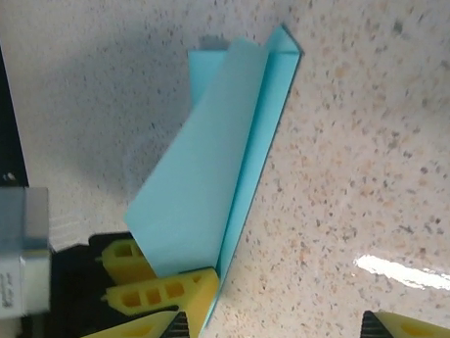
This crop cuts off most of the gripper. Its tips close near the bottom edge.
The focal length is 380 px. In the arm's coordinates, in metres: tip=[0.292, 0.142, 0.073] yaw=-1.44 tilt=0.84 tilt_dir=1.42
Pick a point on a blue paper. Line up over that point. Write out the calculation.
Blue paper: pixel (186, 216)
Where the gripper would land: (412, 251)
Offset right in the picture ≈ -0.104 m
Offset up in the picture ≈ -0.004 m
Picture right, in the arm's axes = (cos(yaw), sin(yaw)) = (cos(-1.44), sin(-1.44)) = (0.130, -0.991)
Picture up, in the arm's axes = (-sin(yaw), cos(yaw)) = (0.991, 0.130)
Move = offset right × picture right + offset up × picture up = -0.104 × (0.130, -0.991) + (-0.004) × (0.991, 0.130) = (-0.017, 0.103) m
New position = tip + move = (0.292, 0.142) + (-0.017, 0.103) = (0.275, 0.245) m
Distance to move = √((-0.017)² + 0.103²) = 0.104 m
Lined up before the move (within 0.02 m)? 0.104 ≥ 0.02, so no
